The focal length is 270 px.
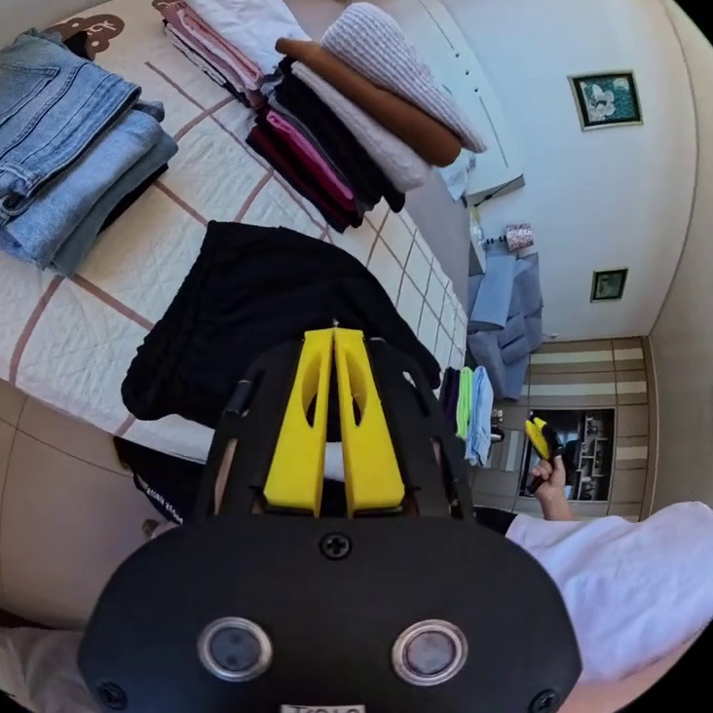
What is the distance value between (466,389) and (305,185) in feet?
3.134

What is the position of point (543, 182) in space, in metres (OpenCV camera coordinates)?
(1.746, -1.504, 1.838)

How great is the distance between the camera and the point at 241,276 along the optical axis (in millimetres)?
379

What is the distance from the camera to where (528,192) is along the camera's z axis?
2.004 m

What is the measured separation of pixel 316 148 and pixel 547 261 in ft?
11.013

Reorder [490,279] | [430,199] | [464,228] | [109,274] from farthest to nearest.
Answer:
1. [490,279]
2. [464,228]
3. [430,199]
4. [109,274]

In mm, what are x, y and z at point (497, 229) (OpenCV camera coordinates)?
(1567, -1336, 2572)

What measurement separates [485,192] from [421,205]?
1670mm

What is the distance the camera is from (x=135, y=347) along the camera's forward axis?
0.915 feet

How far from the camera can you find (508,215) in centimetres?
235.1

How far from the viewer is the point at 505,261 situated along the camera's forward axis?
2.527 meters

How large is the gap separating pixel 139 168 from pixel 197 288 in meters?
0.180

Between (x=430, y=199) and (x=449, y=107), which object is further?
(x=430, y=199)

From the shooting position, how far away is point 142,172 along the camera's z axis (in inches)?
8.01

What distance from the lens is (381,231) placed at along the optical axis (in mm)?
782

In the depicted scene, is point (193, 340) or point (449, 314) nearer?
point (193, 340)

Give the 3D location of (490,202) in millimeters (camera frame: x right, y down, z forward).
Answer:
(1383, -1497, 2294)

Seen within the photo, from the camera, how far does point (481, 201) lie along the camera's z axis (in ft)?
7.595

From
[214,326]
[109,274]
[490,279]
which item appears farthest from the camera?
[490,279]

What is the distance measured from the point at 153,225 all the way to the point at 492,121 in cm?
246.6

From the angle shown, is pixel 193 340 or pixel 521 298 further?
pixel 521 298

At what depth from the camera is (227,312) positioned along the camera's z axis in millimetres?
364

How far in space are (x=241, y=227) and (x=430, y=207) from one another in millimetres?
1097
